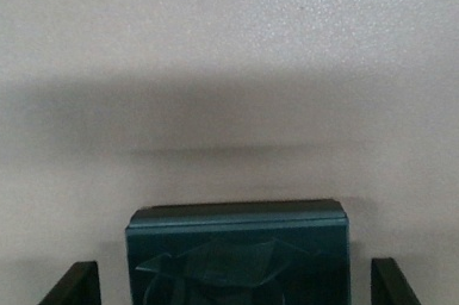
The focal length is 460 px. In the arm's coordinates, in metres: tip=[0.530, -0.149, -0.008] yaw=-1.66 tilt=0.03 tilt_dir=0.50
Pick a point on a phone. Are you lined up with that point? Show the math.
Phone: at (237, 291)
Spot straight below the gripper: (236, 268)
Offset right in the image: about 0.003 m
Offset up in the image: about 0.005 m, ignoring height (the point only appears below the landing spot because of the viewpoint)
Image right, in the arm's axes = (cos(yaw), sin(yaw)) = (cos(-1.66), sin(-1.66)) = (-0.089, -0.996)
Image up, in the arm's axes = (-sin(yaw), cos(yaw)) = (0.996, -0.089)
Move = offset right * image right + offset up * image up = 0.003 * (-0.089, -0.996) + 0.005 * (0.996, -0.089) = (0.005, -0.003) m
Goal = tip + move = (0.530, -0.149) + (0.005, -0.003) = (0.535, -0.152) m
Length of the move = sqrt(0.005^2 + (-0.003)^2) = 0.006 m
Lined up (within 0.02 m)? 0.006 < 0.02, so yes
